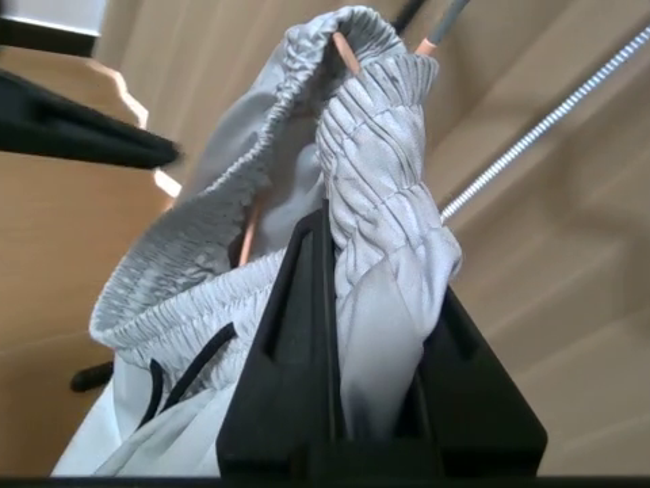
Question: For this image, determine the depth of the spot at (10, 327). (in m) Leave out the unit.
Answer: 0.93

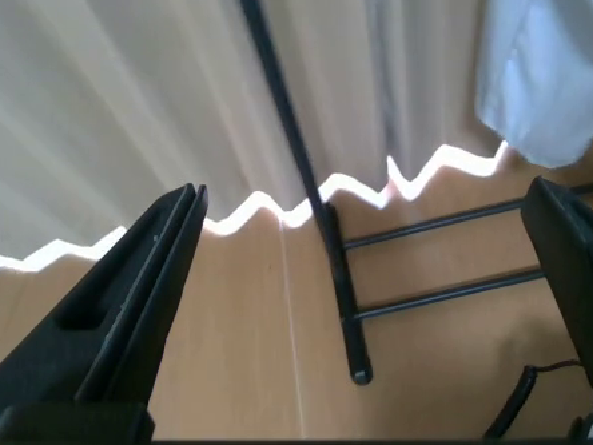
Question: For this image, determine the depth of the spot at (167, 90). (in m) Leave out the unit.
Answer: 0.70

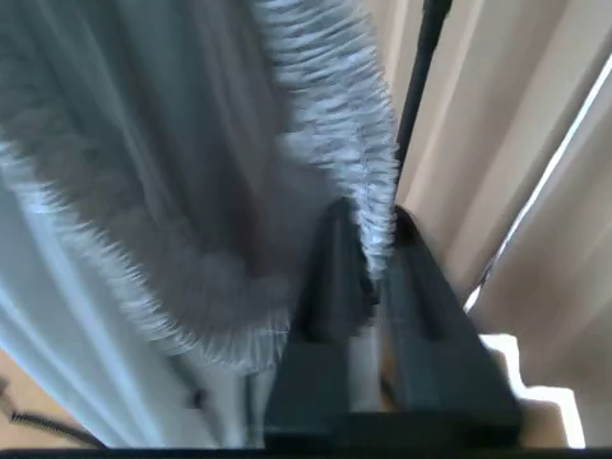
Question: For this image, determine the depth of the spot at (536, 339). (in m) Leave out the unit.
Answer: 0.86

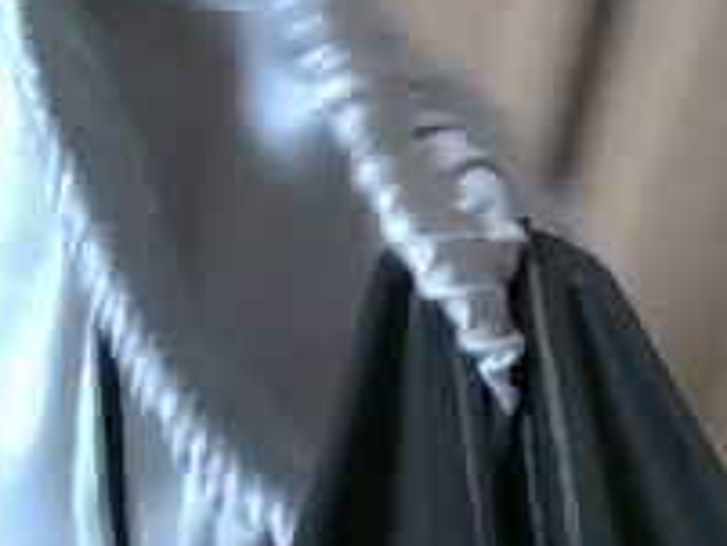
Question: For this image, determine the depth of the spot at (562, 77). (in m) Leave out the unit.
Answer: 0.93

